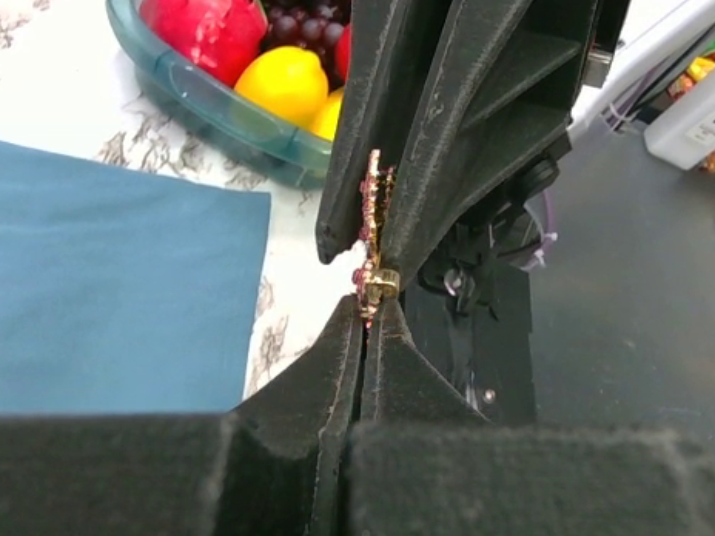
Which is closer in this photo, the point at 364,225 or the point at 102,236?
the point at 364,225

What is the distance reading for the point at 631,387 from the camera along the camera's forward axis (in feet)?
1.798

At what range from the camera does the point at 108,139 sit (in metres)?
0.452

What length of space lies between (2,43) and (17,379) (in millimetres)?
263

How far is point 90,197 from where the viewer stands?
422 millimetres

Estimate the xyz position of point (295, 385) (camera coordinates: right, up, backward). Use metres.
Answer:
(-0.009, -0.018, -0.093)

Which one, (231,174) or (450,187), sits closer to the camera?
(450,187)

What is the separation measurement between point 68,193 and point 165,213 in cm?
6.3

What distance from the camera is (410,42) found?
135mm

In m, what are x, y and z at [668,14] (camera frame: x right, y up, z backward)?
(0.220, 0.180, -0.403)

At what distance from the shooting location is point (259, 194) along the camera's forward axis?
48.1 cm

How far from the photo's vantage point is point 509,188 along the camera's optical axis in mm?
468

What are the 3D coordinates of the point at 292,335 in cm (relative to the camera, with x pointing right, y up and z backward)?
(-4.6, -4.7, -43.4)

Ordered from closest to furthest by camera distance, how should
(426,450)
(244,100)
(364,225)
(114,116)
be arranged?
(426,450)
(364,225)
(244,100)
(114,116)

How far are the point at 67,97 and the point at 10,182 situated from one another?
0.289 ft

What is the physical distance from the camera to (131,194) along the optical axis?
17.15 inches

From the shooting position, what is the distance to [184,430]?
0.035 metres

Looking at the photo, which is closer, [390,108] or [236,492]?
[236,492]

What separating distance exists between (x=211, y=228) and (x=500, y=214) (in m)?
0.245

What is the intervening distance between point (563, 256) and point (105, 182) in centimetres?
42.5

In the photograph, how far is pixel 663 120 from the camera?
0.769 meters

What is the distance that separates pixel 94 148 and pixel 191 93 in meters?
0.091

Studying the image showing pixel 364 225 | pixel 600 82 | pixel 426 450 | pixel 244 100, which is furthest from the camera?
pixel 244 100
